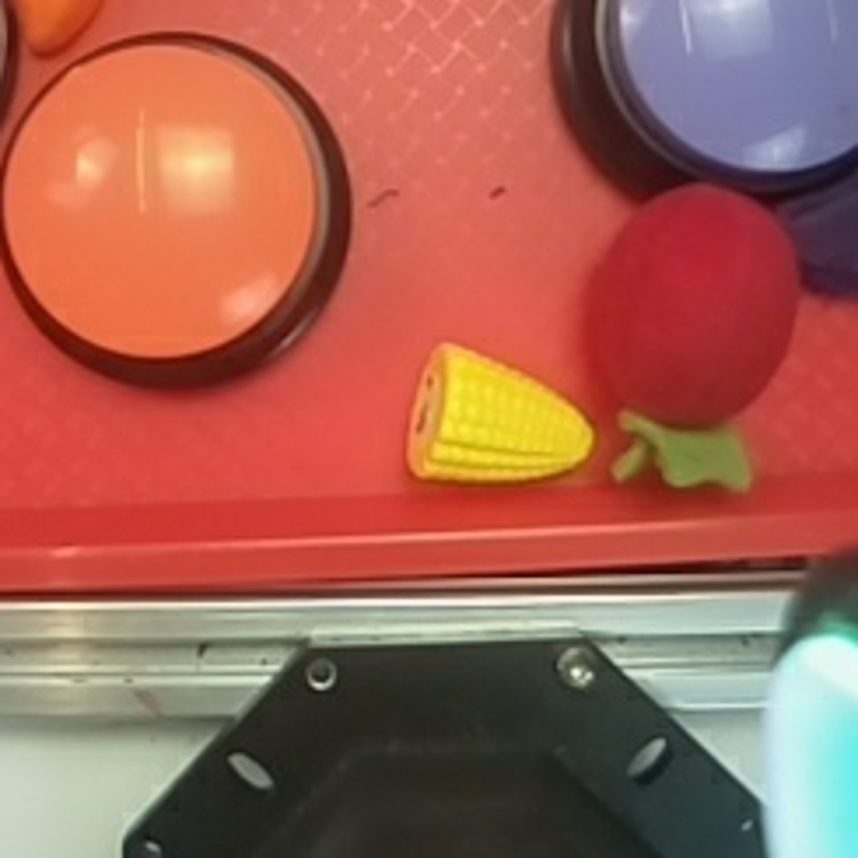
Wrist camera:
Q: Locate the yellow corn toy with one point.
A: [495, 421]
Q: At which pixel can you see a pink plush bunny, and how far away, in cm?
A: No pink plush bunny visible
